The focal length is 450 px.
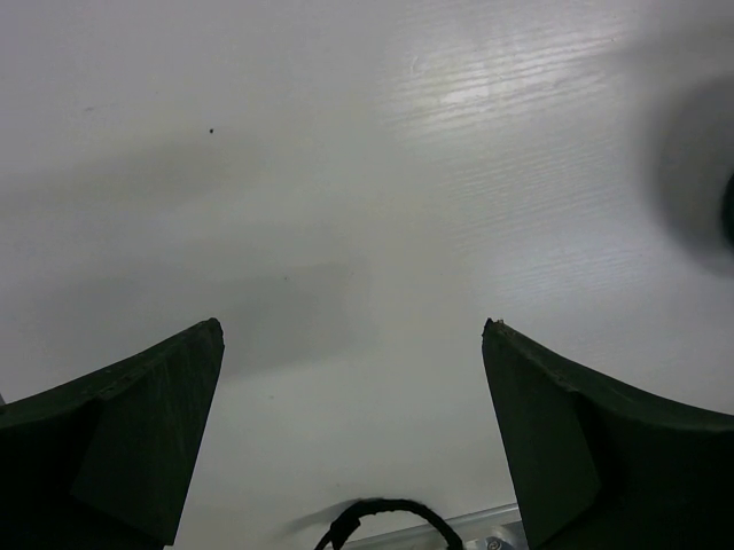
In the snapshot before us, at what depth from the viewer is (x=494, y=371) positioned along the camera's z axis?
0.136 metres

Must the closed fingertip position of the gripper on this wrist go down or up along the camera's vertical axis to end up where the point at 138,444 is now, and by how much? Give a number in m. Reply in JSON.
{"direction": "down", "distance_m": 0.018}

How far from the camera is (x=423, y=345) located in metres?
0.304

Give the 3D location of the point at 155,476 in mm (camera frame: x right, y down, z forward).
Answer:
(-50, 46, 103)

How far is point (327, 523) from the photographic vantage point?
0.344 meters

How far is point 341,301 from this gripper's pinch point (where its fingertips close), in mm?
141

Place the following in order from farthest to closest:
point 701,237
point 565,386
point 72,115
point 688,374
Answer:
point 688,374 → point 701,237 → point 72,115 → point 565,386

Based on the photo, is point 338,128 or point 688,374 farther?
point 688,374

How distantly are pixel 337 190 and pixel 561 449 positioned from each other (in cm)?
20.6

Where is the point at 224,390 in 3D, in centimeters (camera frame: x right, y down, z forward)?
(-9.9, 7.7, 30.2)

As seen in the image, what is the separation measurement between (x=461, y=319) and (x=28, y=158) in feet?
0.898

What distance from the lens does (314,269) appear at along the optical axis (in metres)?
0.281

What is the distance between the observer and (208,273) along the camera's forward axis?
27.6 cm

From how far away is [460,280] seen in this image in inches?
11.48

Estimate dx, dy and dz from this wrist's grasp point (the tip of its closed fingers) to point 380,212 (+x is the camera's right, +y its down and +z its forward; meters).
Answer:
(0.012, -0.057, 0.125)

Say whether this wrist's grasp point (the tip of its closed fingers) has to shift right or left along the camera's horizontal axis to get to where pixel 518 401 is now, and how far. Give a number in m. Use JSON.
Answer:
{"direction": "right", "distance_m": 0.044}

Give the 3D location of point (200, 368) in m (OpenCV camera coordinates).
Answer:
(-0.050, 0.027, 0.130)

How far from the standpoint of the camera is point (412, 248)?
28.2 centimetres

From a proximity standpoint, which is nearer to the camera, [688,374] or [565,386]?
[565,386]

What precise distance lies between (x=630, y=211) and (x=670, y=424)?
26.5 centimetres

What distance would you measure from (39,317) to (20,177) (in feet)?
0.283

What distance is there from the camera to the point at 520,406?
11.4cm

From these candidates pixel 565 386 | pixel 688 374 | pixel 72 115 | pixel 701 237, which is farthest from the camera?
pixel 688 374

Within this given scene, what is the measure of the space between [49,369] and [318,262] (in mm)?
188

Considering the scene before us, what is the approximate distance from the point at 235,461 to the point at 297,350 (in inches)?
3.90

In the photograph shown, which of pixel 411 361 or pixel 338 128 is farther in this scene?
pixel 411 361

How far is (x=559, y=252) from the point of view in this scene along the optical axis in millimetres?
291
